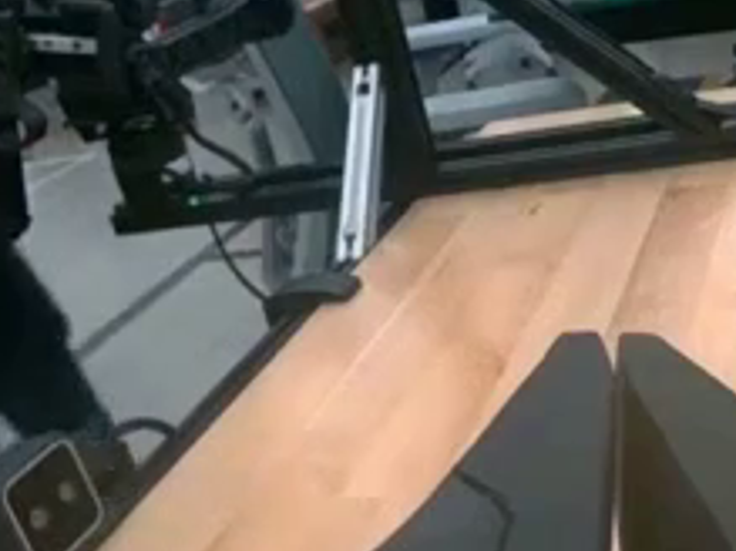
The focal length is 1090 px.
**ok so pixel column 378, row 414 and pixel column 529, row 532, which one is further away from the camera in this shot
Reply in plain English.**
Of the pair pixel column 378, row 414 and pixel column 529, row 532, the one farther out is pixel column 378, row 414.

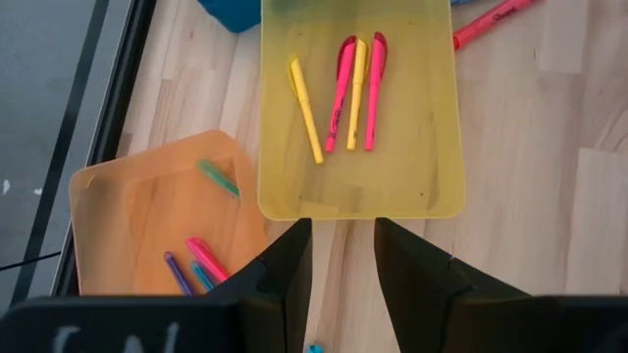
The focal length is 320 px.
**ok so pixel column 602, row 274 and pixel column 111, row 19, which one is further away from the camera in this shot
Reply in plain English.**
Of the pair pixel column 602, row 274 and pixel column 111, row 19, the one farther out is pixel column 111, row 19.

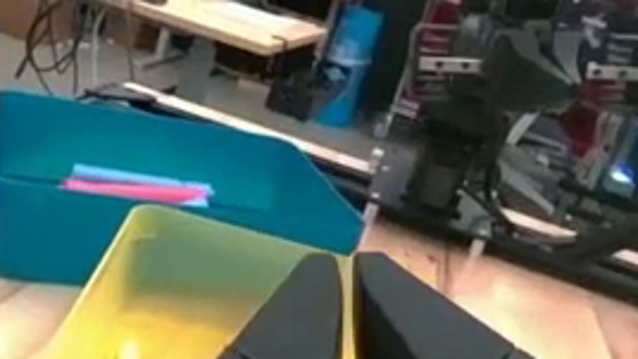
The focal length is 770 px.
**ok so pixel column 215, row 243 and pixel column 563, row 295, which one is further away from the camera in this shot
Reply in plain English.**
Of the pair pixel column 215, row 243 and pixel column 563, row 295, the one farther out is pixel column 563, row 295.

